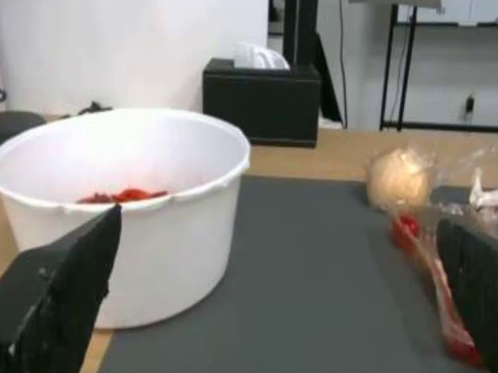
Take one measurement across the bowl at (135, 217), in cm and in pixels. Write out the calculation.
Real size ≈ 22.2 cm
Edges: (101, 113), (169, 316)
Size in pixels = √((169 - 101)² + (316 - 113)²) = 214 px
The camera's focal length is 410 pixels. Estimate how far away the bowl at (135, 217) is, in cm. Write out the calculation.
Depth = focal length × real size / size in pixels = 410 × 22.2 / 214 = 42.5 cm
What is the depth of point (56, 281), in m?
0.091
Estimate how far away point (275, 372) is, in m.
0.307
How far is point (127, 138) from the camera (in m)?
0.476
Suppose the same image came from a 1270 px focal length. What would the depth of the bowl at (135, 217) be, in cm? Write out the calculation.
Depth = focal length × real size / size in pixels = 1270 × 22.2 / 214 = 131.7 cm
